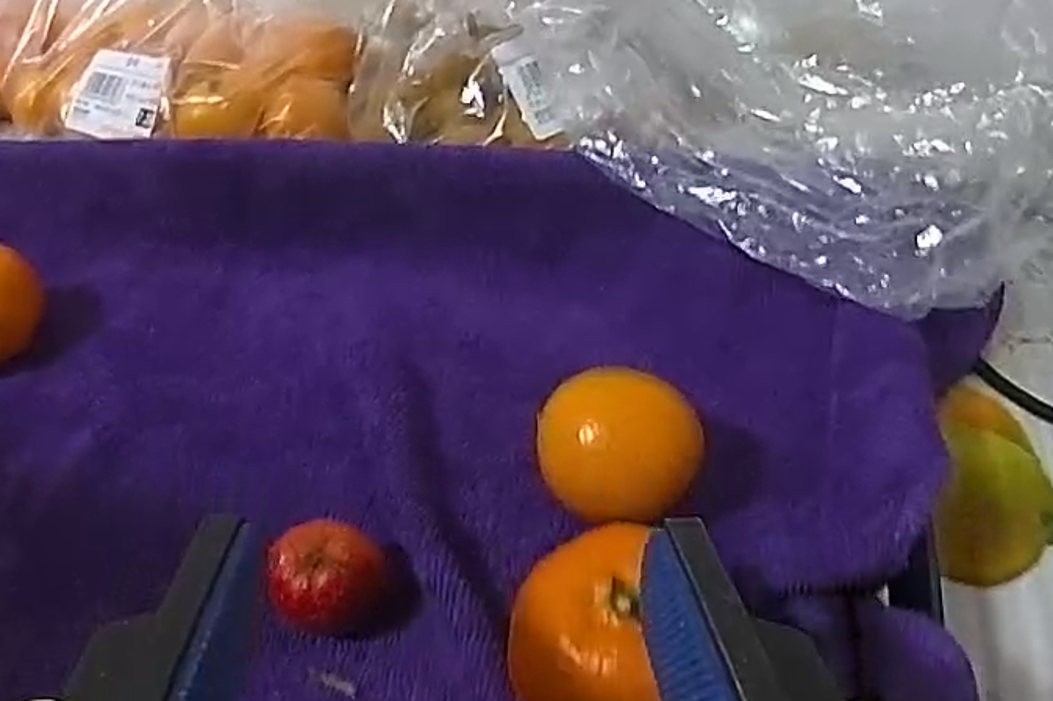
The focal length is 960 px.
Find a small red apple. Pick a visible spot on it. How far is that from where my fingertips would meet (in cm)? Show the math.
Where the fingertips would meet: pixel (461, 558), depth ≈ 12.9 cm
Small red apple: pixel (324, 567), depth ≈ 17.9 cm
Ahead = object depth - fingertip depth = 17.9 - 12.9 = 5.0 cm
Right of the fingertips ≈ -2.6 cm
Down from the fingertips ≈ 1.6 cm
Total distance = sqrt(ahead^2 + right^2 + down^2) = sqrt(5.0^2 + (-2.6)^2 + 1.6^2) = 5.9 cm
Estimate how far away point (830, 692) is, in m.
0.08
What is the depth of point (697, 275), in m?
0.24
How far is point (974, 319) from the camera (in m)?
0.22
